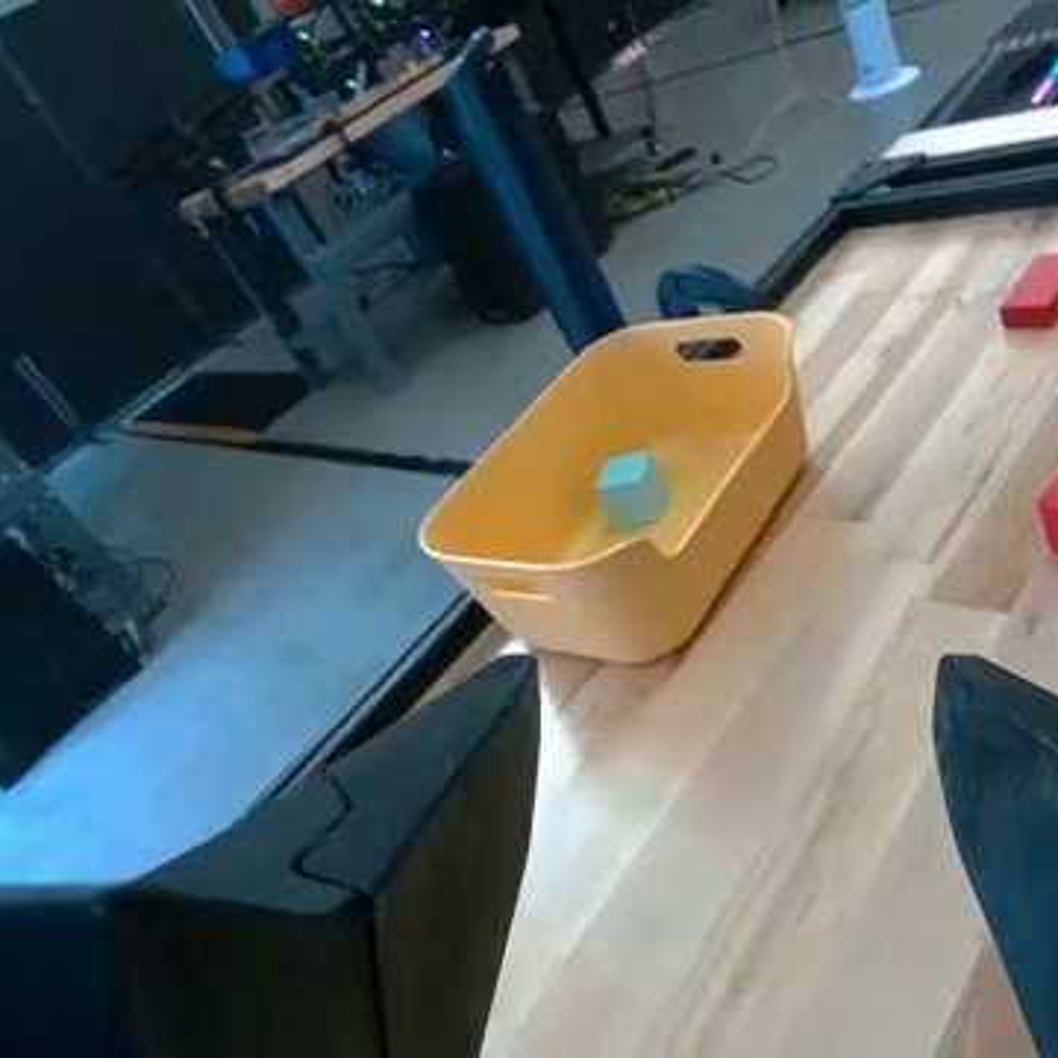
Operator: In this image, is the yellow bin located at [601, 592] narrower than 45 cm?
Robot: Yes.
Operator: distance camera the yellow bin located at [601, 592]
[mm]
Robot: 418 mm.
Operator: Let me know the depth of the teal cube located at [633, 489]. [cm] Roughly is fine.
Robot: 54 cm.
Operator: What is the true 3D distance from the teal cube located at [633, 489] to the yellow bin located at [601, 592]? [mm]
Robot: 129 mm.
